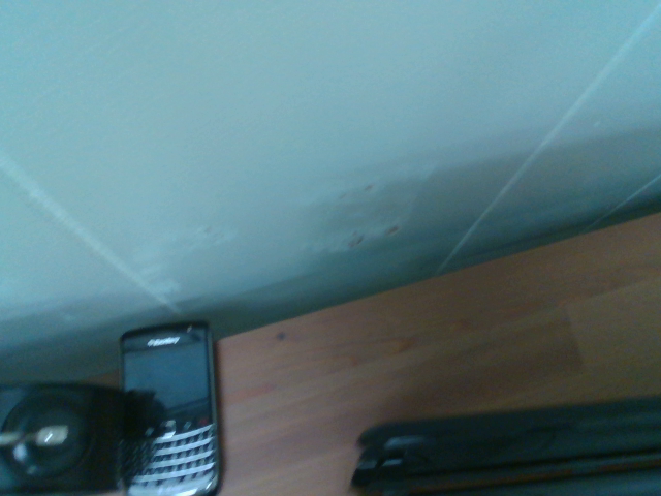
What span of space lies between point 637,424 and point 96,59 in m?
0.38

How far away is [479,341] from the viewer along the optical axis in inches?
16.32

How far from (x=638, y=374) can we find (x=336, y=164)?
0.852ft

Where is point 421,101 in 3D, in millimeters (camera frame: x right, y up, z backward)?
(38, 60, -267)

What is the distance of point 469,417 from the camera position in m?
0.40

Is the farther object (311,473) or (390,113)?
(311,473)

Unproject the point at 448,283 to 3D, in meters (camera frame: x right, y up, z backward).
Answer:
(0.079, -0.028, -0.423)

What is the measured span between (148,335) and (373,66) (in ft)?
0.83

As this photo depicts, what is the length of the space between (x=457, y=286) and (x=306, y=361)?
11.3 cm

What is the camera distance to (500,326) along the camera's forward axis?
41.8cm

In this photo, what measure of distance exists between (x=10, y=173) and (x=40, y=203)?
2.8cm

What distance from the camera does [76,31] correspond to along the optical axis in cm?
17.5

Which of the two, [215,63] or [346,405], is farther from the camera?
[346,405]

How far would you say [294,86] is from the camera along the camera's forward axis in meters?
0.23

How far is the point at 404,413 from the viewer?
1.316ft

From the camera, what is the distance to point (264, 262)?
0.42 m

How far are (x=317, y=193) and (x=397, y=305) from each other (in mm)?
122

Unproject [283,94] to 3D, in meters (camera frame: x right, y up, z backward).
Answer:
(-0.018, 0.055, -0.232)

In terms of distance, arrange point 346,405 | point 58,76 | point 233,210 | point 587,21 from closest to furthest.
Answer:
1. point 58,76
2. point 587,21
3. point 233,210
4. point 346,405

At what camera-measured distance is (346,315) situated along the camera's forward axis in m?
0.41

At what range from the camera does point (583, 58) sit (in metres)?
0.27

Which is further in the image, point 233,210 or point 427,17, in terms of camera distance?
point 233,210

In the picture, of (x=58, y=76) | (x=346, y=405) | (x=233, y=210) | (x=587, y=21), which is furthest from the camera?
(x=346, y=405)
